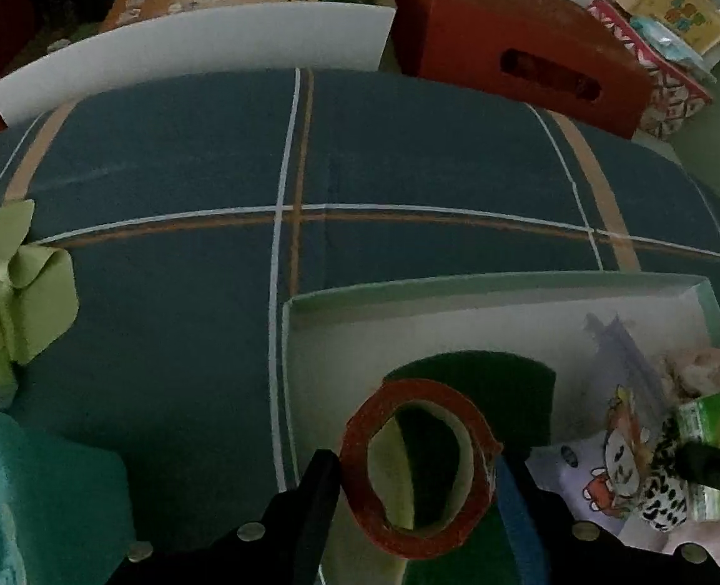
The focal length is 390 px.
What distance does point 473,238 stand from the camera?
0.210 meters

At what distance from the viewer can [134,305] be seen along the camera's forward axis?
166 mm

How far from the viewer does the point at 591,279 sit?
18.2 centimetres

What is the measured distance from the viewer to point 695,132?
705 mm

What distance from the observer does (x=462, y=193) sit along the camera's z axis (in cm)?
22.5

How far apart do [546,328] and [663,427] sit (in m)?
0.083

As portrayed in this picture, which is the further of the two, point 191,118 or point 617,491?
point 191,118

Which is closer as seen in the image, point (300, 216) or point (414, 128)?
point (300, 216)

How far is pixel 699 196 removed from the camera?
1.011 feet

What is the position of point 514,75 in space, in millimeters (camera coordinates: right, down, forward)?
(160, -255, 361)

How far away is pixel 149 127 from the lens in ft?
0.717

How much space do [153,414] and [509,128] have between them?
0.991 ft

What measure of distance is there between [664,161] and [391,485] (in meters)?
0.451

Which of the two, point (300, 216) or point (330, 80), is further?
point (330, 80)

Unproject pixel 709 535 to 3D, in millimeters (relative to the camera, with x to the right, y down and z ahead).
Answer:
(190, 125, 111)

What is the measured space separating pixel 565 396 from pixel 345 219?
0.149 meters

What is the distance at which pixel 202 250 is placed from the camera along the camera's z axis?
0.600ft

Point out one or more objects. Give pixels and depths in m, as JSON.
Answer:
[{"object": "blue plaid cloth", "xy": [178, 281], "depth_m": 0.174}, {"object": "red tape roll", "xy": [415, 468], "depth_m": 0.124}]
